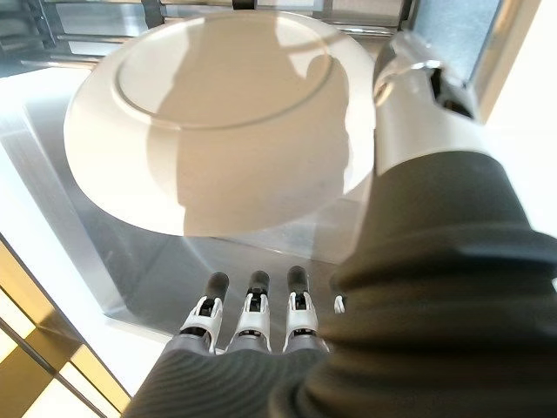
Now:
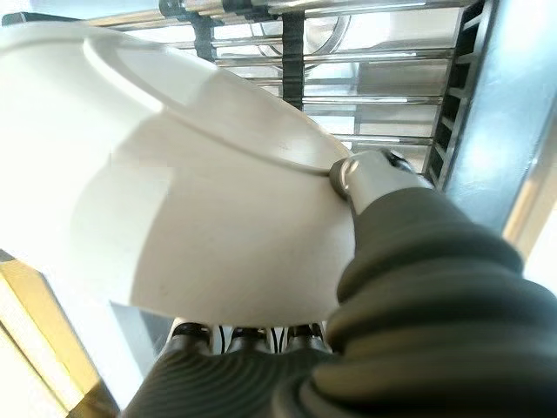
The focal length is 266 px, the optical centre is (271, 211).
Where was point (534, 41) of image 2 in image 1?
out of view
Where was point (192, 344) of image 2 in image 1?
on the gripper
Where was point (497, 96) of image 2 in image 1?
out of view
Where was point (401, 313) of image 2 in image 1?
on the gripper
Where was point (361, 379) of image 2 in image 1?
on the gripper
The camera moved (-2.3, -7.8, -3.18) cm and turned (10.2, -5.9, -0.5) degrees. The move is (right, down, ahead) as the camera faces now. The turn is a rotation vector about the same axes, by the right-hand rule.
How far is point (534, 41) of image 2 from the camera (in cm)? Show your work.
Match in image 1: out of view, so can't triangulate
Estimated depth ≈ 11.8 cm
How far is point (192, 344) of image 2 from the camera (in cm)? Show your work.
Match in image 1: it moves with the camera, so can't triangulate
Estimated depth ≈ 8.3 cm
